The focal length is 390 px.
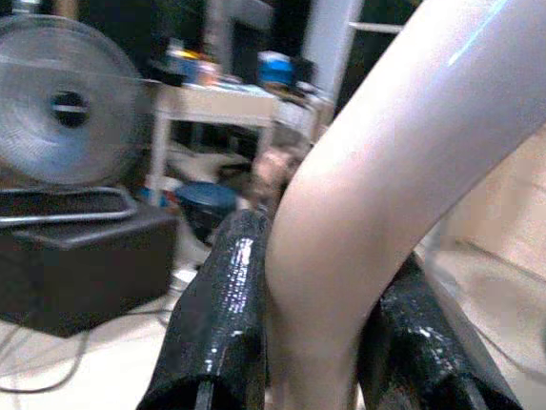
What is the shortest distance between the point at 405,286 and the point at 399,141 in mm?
25

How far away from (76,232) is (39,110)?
0.980 feet

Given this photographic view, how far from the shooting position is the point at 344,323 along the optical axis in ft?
0.210

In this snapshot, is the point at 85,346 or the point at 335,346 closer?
the point at 335,346

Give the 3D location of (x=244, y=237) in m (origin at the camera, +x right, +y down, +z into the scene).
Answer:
(-0.005, 0.006, 0.071)

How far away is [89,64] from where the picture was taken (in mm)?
942

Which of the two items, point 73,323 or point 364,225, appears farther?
point 73,323

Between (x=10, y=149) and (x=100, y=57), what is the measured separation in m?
0.310

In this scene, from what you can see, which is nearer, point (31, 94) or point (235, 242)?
point (235, 242)

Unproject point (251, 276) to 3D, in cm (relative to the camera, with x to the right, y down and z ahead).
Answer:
(-0.4, 1.2, 6.4)

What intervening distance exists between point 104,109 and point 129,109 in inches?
2.67

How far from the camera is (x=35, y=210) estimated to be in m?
0.960

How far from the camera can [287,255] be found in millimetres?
63

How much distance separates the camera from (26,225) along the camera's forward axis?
91.5cm

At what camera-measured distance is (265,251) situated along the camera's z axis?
6.9 cm

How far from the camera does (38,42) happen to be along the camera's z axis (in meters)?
0.872

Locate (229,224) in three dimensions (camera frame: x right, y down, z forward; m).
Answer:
(-0.009, 0.004, 0.078)

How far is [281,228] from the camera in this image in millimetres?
64

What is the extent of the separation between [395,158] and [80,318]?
43.62 inches

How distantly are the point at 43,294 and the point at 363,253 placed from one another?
3.500 ft

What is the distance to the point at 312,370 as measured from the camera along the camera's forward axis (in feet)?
0.227
